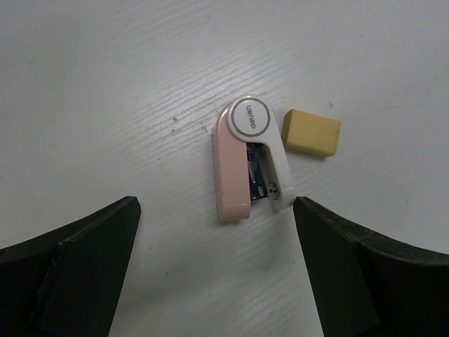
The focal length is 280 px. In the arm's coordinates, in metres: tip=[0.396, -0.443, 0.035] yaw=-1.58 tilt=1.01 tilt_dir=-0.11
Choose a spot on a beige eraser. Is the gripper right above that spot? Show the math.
Beige eraser: pixel (311, 132)
Where the gripper would land: (215, 202)
Error right in the image ≈ 0.057 m
Error up in the image ≈ 0.041 m
Image right, in the arm's axes = (cos(yaw), sin(yaw)) = (cos(-1.58), sin(-1.58)) = (-0.009, -1.000)
Image up, in the arm's axes = (-sin(yaw), cos(yaw)) = (1.000, -0.009)
Move = error right × image right + error up × image up = 0.057 × (-0.009, -1.000) + 0.041 × (1.000, -0.009) = (0.040, -0.057) m
Target = tip + move = (0.396, -0.443) + (0.040, -0.057) = (0.436, -0.500) m
Length of the move = √(0.040² + (-0.057)²) = 0.070 m
Lined up (within 0.02 m)? 0.070 ≥ 0.02, so no
